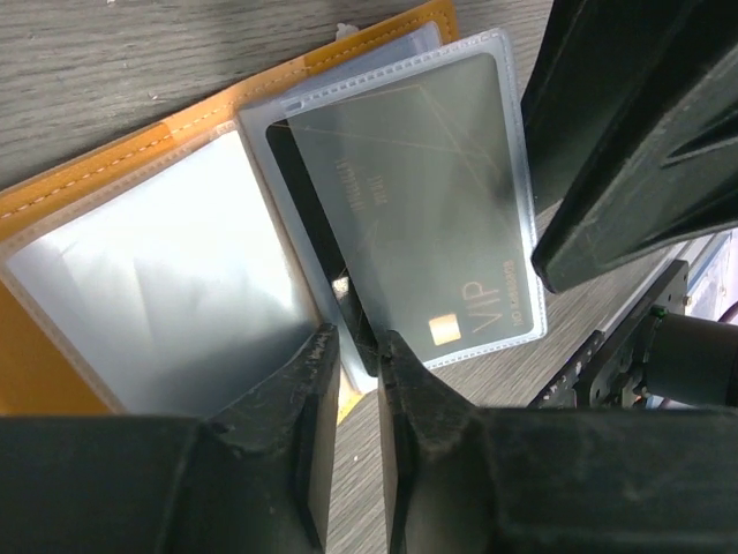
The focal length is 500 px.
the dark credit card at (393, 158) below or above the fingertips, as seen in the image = above
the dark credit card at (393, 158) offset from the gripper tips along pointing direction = 17 millimetres
